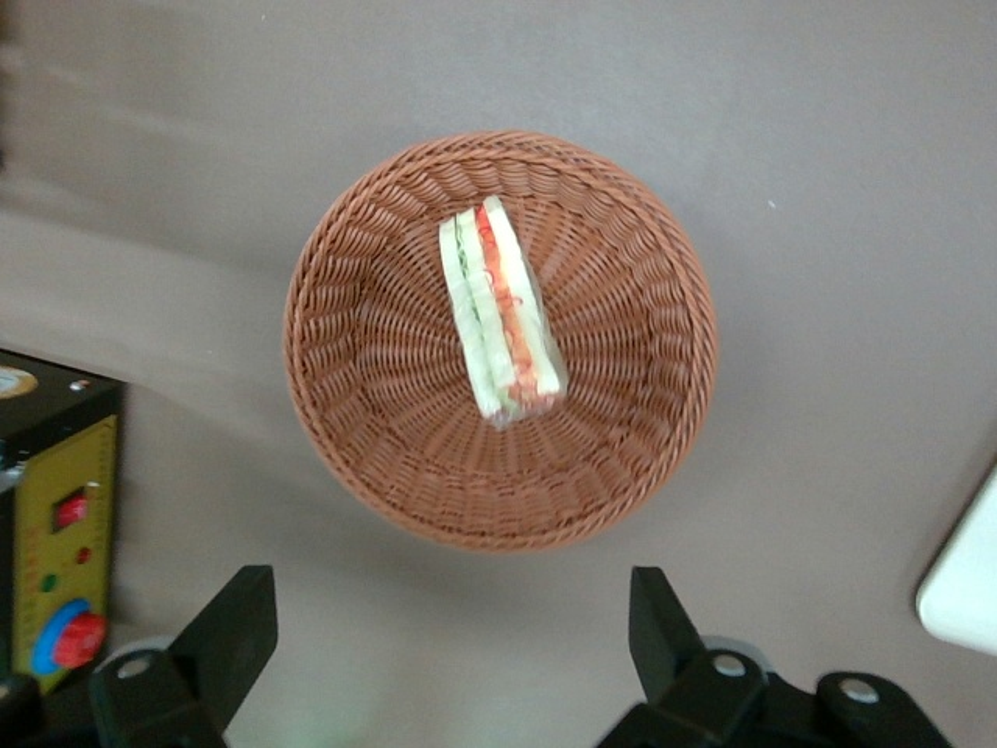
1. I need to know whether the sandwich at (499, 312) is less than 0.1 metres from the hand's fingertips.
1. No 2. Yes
1.
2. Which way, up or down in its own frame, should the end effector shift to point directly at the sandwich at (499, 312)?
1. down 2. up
2.
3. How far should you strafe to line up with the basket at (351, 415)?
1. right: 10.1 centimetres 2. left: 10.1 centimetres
2.
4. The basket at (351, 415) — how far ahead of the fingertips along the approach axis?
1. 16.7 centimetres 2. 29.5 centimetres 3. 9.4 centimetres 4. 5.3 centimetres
2.
